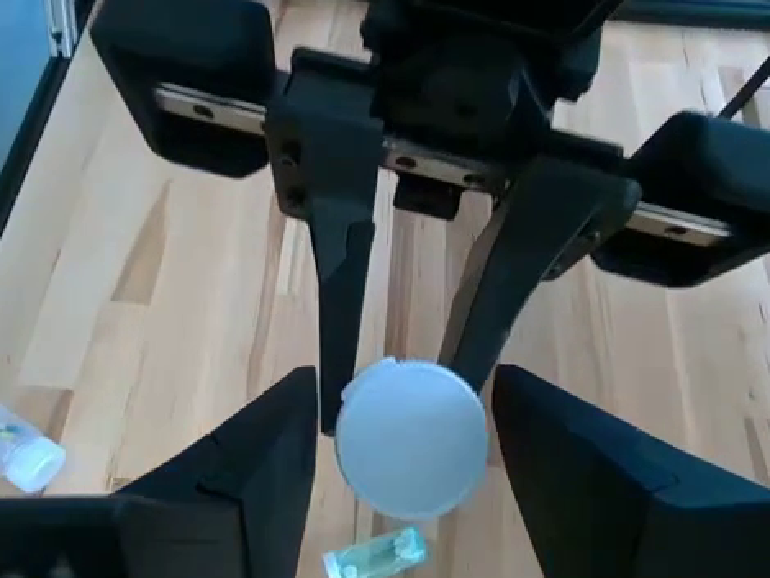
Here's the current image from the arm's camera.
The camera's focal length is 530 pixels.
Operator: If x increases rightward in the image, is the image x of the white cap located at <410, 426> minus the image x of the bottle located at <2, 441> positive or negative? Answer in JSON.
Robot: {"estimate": "positive"}
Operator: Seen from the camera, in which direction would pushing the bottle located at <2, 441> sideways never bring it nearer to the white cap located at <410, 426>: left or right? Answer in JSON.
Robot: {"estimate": "left"}
